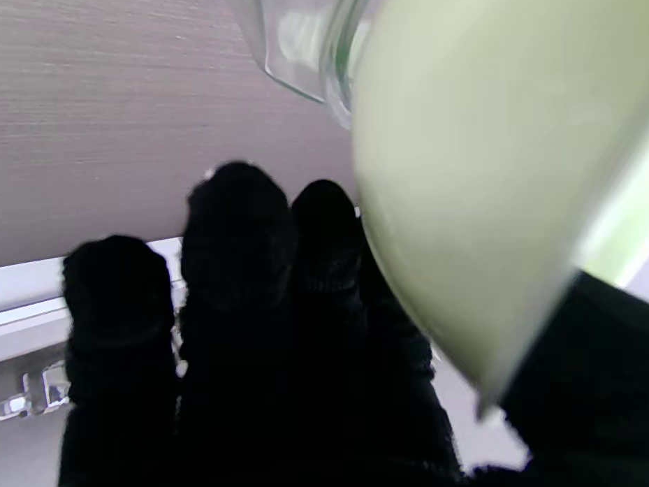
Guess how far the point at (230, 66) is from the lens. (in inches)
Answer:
Roughly 9.9 inches.
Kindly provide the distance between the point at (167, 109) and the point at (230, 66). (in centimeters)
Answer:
Just about 5.5 centimeters.
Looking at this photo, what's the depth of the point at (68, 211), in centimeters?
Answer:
Estimated at 30.4 centimeters.
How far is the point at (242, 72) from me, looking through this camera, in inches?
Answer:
About 10.3 inches from the camera.
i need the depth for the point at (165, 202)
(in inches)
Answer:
I'd say 14.2 inches.
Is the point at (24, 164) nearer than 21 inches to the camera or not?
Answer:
Yes
